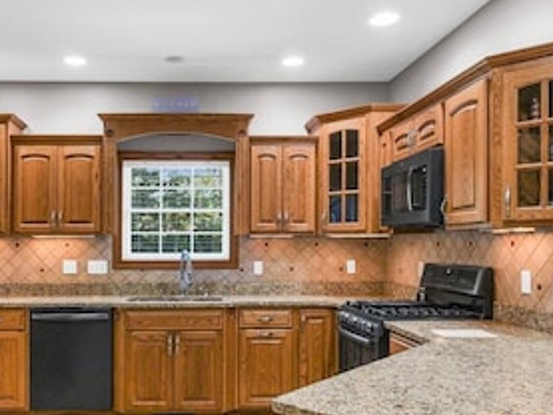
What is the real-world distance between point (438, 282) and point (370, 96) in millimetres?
1956

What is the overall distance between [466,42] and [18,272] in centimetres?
385

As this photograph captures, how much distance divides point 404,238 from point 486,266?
122 centimetres

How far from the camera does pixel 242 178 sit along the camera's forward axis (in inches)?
181

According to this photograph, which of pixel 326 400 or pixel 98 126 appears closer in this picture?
pixel 326 400

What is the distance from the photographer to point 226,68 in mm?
4556

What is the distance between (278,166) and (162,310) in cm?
156

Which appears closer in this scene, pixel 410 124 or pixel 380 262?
pixel 410 124

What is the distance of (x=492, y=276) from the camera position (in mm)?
3440

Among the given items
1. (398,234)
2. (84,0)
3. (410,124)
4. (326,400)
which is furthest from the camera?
(398,234)

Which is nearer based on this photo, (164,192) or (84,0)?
(84,0)

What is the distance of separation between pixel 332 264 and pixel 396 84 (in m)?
1.66

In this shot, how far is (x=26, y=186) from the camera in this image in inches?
168

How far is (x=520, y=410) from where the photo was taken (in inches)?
55.9

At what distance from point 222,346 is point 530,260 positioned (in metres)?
2.17

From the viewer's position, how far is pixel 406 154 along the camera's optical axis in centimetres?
392

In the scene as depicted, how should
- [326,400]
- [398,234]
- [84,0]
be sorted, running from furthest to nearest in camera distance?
1. [398,234]
2. [84,0]
3. [326,400]

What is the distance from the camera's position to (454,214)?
10.8 feet

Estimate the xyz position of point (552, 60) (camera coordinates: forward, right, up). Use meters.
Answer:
(2.72, 1.22, 0.66)

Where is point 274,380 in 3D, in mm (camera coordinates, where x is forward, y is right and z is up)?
(4183, -35, -1339)

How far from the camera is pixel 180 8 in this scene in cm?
337

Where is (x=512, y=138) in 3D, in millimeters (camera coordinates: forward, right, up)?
(2830, 1106, 321)

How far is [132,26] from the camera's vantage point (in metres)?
3.59
